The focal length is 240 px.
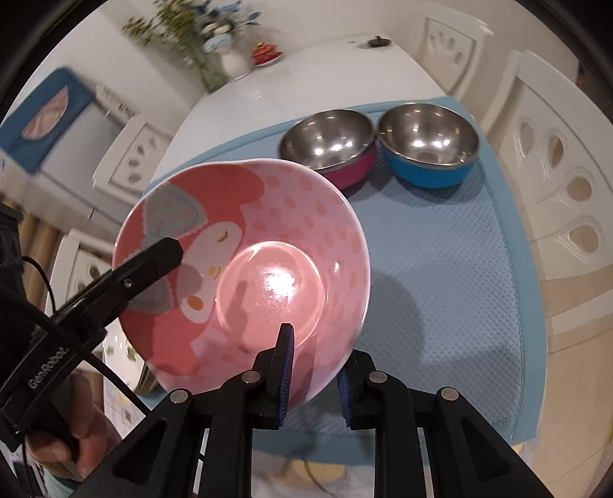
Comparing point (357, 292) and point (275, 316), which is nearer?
point (357, 292)

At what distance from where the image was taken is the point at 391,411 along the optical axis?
62mm

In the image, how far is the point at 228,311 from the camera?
0.17m

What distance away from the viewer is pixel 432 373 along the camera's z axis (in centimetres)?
18.2

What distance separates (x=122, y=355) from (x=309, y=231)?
37.9 centimetres

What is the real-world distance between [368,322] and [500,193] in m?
0.23

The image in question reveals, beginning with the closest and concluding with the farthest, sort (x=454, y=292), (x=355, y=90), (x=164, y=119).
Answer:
(x=454, y=292)
(x=355, y=90)
(x=164, y=119)

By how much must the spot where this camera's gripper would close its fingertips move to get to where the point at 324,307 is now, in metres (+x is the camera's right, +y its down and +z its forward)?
(0.010, -0.014, 0.024)

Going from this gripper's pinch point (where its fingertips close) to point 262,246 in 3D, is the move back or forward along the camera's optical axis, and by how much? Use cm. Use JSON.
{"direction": "forward", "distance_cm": 4.8}

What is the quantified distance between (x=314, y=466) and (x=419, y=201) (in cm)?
31.0

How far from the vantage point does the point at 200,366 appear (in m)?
0.14

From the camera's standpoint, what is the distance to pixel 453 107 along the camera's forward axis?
264 mm

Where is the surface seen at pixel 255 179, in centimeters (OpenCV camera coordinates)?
(-3.3, -5.8, 13.9)

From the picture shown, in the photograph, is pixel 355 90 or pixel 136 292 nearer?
pixel 136 292

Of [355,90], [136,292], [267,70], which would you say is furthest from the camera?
[267,70]

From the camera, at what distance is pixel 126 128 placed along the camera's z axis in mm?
512

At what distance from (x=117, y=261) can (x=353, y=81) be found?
0.55 metres

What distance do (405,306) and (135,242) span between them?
9.08 inches

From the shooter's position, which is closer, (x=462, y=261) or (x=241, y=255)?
(x=241, y=255)

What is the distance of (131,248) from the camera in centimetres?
12.2

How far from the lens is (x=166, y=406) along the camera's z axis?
60mm

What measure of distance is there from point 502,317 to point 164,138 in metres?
1.01

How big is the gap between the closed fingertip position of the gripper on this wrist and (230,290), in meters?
0.08

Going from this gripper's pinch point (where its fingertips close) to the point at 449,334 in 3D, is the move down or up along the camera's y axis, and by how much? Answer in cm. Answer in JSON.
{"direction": "down", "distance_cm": 2.2}

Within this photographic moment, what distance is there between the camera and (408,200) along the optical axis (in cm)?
24.8

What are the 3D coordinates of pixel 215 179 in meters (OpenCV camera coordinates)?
(-0.059, -0.060, 0.137)

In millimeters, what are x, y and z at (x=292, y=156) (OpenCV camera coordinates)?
(-19, -143, 270)
